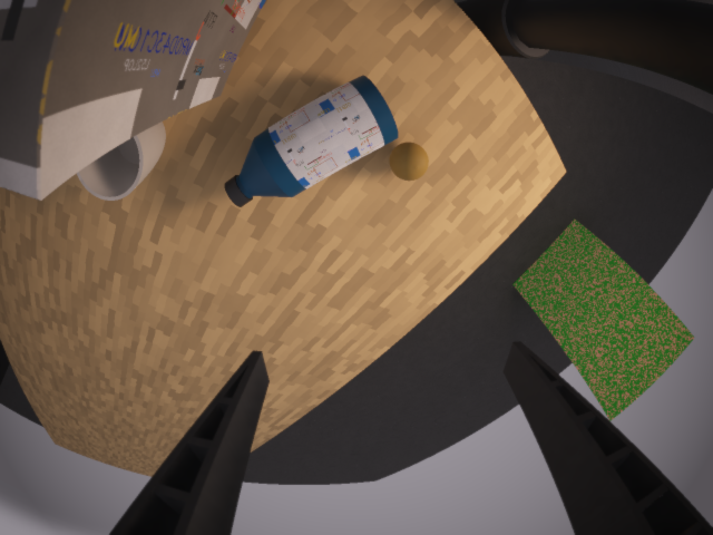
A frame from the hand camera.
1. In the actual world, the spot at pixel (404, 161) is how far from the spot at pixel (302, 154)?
109 millimetres.
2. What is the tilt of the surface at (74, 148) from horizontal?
90 deg.
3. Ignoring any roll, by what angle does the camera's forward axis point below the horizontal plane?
50 deg.
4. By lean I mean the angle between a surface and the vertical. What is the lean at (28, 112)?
90 deg.
